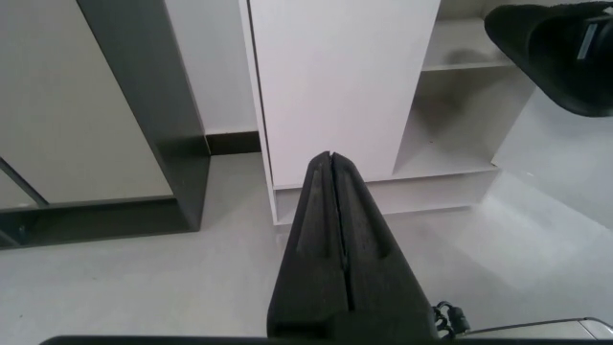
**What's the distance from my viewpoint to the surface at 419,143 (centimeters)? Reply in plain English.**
The distance between the lens and the surface at 419,143 is 63.6 centimeters.

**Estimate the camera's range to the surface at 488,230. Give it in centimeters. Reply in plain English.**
The camera is separated from the surface at 488,230 by 66.2 centimeters.

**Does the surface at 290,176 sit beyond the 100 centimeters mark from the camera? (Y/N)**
N

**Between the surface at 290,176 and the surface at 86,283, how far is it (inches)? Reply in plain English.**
Between the surface at 86,283 and the surface at 290,176, the distance is 17.2 inches.

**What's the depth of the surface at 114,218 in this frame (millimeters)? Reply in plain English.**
The surface at 114,218 is at a depth of 650 millimeters.

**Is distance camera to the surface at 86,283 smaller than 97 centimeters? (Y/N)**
Y

